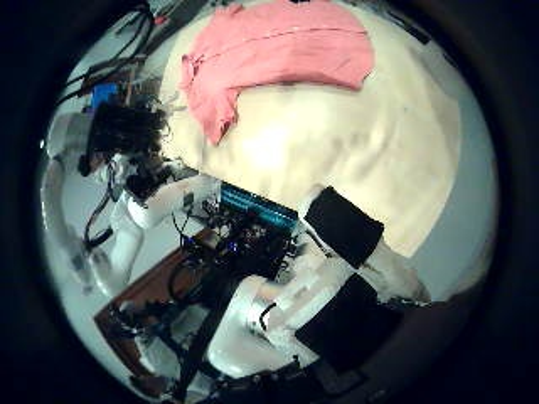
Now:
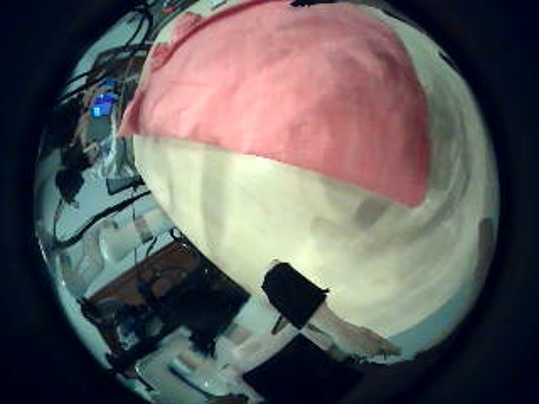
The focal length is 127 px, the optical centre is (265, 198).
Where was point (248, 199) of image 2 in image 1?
[312, 118]
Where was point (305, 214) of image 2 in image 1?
[343, 118]
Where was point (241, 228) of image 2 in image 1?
[307, 139]
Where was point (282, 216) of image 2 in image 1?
[332, 122]
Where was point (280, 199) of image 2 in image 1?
[330, 113]
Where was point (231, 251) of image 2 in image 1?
[295, 168]
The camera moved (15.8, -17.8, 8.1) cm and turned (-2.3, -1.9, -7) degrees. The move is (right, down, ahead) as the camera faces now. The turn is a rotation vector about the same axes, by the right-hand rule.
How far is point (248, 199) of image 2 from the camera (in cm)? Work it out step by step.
In image 1: (312, 118)
Lens distortion: too large to triangulate
Depth by eye ≈ 15.8 cm
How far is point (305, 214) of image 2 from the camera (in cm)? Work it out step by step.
In image 1: (343, 118)
Lens distortion: too large to triangulate
Depth by eye ≈ 12.7 cm
